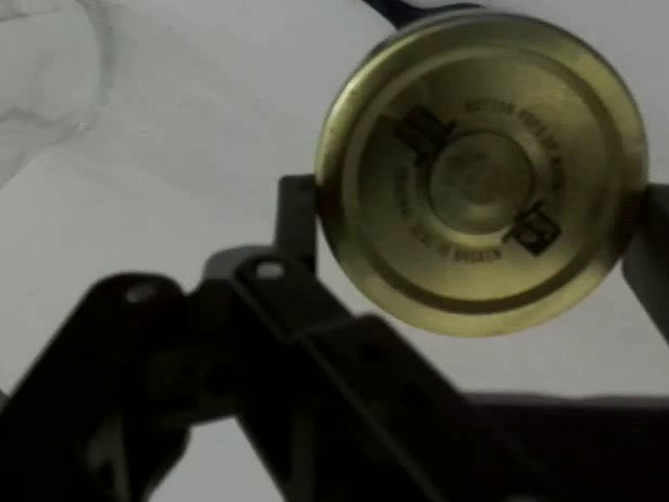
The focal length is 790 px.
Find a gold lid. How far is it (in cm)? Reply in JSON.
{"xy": [479, 174], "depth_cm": 15.5}
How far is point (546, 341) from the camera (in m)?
0.418
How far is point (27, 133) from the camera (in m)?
0.295
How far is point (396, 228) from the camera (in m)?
0.159
